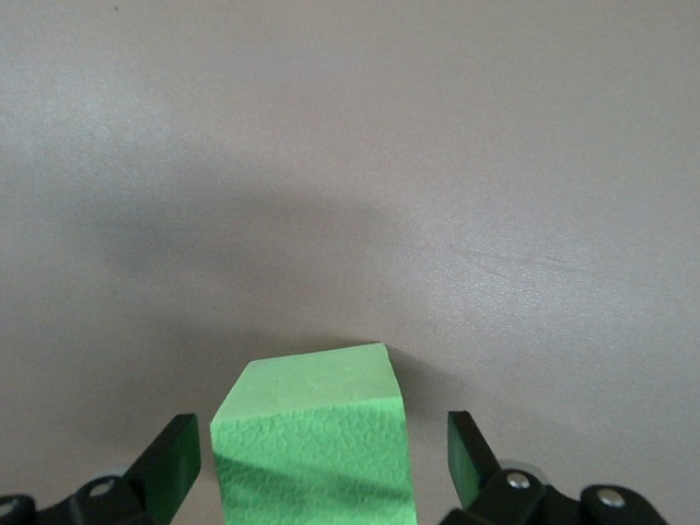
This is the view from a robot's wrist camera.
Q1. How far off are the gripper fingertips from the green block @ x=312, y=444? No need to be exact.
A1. Looks like 4 cm.

